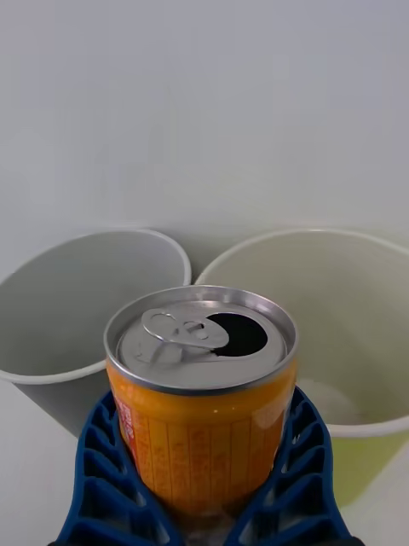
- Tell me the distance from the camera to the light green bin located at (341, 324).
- 368 mm
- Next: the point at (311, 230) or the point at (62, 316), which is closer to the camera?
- the point at (311, 230)
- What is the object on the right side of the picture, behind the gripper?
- A light green bin
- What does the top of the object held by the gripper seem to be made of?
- Metal
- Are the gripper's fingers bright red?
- No, they are blue.
